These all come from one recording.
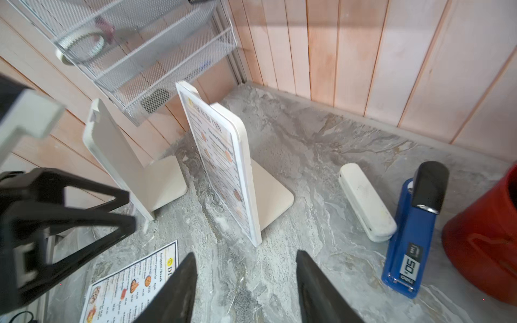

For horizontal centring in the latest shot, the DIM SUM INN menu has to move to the right.
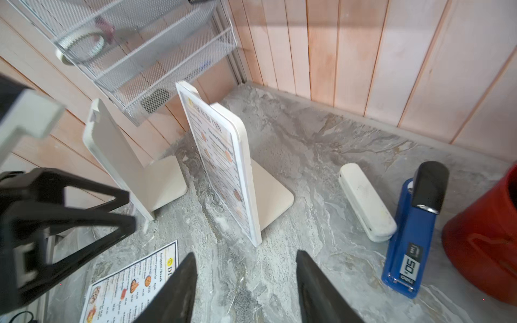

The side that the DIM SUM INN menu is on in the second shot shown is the left.
